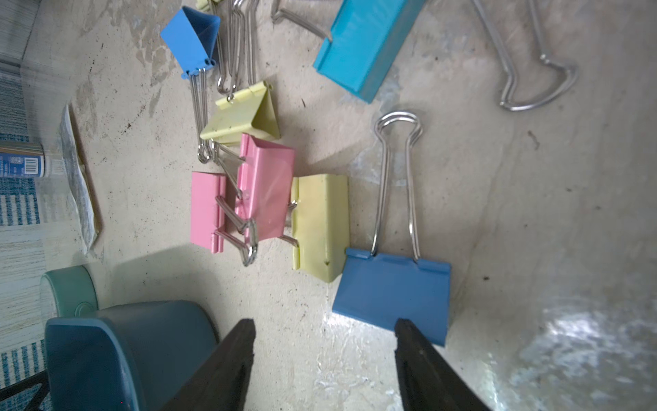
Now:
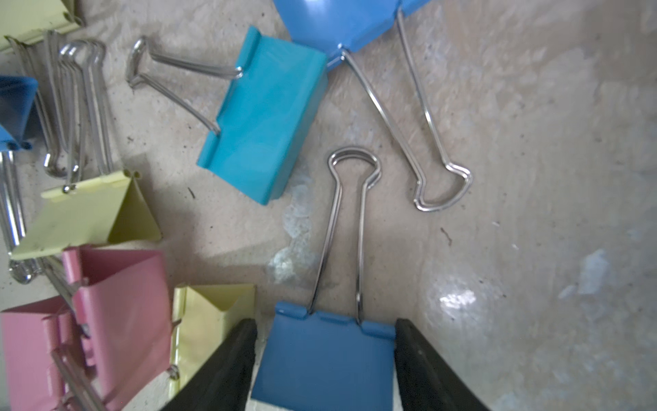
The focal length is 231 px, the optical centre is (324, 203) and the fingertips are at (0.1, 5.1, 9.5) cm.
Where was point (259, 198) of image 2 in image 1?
[355, 89]
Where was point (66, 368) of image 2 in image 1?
[226, 208]
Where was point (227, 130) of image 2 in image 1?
[337, 39]
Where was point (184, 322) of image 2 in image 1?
[298, 204]
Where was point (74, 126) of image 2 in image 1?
[236, 58]
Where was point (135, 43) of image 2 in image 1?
out of view
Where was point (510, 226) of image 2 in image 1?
[623, 129]
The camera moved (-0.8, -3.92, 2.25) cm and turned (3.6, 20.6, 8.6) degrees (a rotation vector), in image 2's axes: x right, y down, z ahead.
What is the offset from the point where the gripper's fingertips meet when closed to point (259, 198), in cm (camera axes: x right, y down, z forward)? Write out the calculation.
In image 1: (355, 89)
Lens distortion: small, but non-square pixels can throw off triangulation
Depth by eye ≈ 8.2 cm
Right of the camera = (x − centre x) × depth ÷ focal length = (259 − 324) × 8.2 ÷ 231 = -2.3 cm
Down from the camera = (y − centre y) × depth ÷ focal length = (198 − 203) × 8.2 ÷ 231 = -0.2 cm
Offset = (right, down, depth) − fingertips = (-2.3, -0.2, 8.2) − (0.1, 5.1, 9.5) = (-2.4, -5.3, -1.3) cm
Is that point where the fingertips would close? no
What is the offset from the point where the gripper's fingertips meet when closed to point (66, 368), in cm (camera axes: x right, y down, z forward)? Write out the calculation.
In image 1: (226, 208)
Lens distortion: small, but non-square pixels can throw off triangulation
Depth by eye ≈ 9.3 cm
Right of the camera ≈ -10.4 cm
Down from the camera ≈ 6.2 cm
Offset = (right, down, depth) − fingertips = (-10.4, 6.2, 9.3) − (0.1, 5.1, 9.5) = (-10.5, 1.1, -0.2) cm
Is that point where the fingertips would close? no
